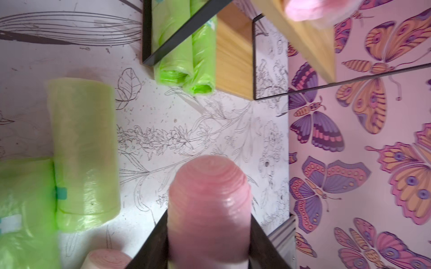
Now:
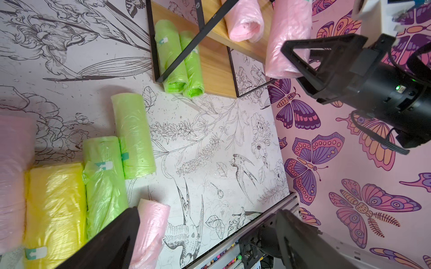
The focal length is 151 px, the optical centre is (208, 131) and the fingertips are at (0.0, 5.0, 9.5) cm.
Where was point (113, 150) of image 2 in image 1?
[30, 189]
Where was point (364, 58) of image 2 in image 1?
out of view
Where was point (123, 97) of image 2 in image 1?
[70, 87]
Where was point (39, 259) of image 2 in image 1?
out of view
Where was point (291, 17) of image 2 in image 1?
out of view
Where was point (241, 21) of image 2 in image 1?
out of view
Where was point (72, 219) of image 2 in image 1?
out of view
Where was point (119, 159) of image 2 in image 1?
[47, 199]
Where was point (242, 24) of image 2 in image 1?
out of view
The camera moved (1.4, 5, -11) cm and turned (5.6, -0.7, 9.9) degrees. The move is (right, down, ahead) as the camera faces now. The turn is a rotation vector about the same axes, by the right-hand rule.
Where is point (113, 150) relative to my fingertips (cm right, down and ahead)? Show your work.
Same point in image 1: (30, 189)
Lens distortion: small
Corrected for the turn = (30, 189) rotated by (-5.6, 0.7, -9.9) degrees = (39, 237)
Parallax in y = 237 - 150 = 87 px
Pixels from centre = 237 - 131 = 106 px
Depth = (focal length * move down - pixels from centre * move ahead) / parallax = (151 * 5 - 106 * (-11)) / 87 = (755 - (-1166)) / 87 = 1921 / 87 = 22.1 cm
Right of the camera ≈ -13.8 cm
Down from the camera ≈ 2.5 cm
From the fingertips = (right, down, depth) - fingertips = (-13.8, 2.5, 22.1) - (0.0, 5.0, 9.5) = (-13.8, -2.5, 12.6) cm
Between the fingers? no
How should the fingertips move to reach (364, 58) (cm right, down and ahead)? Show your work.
Same point in image 1: out of view, so can't triangulate
Depth by eye ≈ 16.7 cm
Right of the camera ≈ 17.3 cm
Down from the camera ≈ -7.7 cm
From the fingertips = (right, down, depth) - fingertips = (17.3, -7.7, 16.7) - (0.0, 5.0, 9.5) = (17.3, -12.7, 7.2) cm
Between the fingers? no
